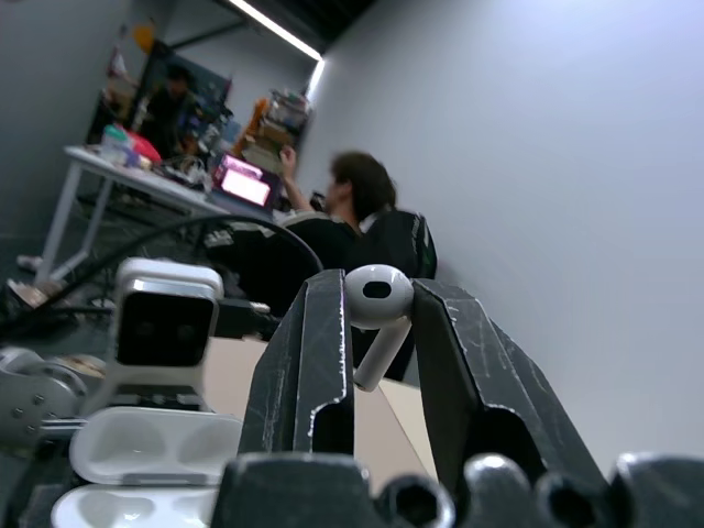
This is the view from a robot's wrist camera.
**Please compare point (498, 454) and point (118, 161) and say which is nearer to the camera.**
The nearer one is point (498, 454).

**Depth-wise, point (625, 501) or point (140, 287): which comes first?**
That would be point (625, 501).

**Camera-to-point (508, 365) range? In cm, please.**
The camera is 6.5 cm from point (508, 365).

